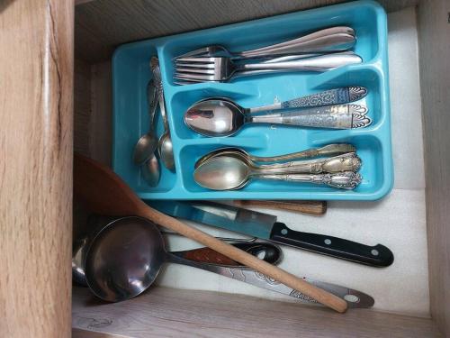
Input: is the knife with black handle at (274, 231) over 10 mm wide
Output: Yep.
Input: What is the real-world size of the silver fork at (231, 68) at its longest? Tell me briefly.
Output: My estimate is 196 mm.
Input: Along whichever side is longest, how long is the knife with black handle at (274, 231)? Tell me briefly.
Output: Looks like 265 mm.
